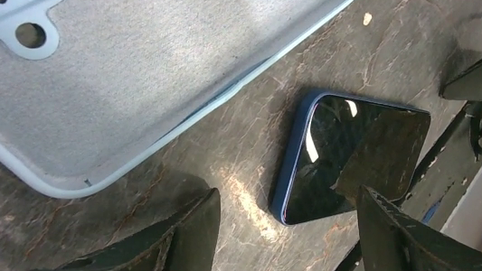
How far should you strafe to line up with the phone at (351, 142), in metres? Something like 0.035 m to the right.
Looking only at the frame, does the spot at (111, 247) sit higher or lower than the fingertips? The spot at (111, 247) is lower in the frame.
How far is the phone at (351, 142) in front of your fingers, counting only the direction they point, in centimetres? 4.6 cm in the pointing direction.
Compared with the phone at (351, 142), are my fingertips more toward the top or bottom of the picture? The fingertips are closer to the bottom edge than the phone at (351, 142).
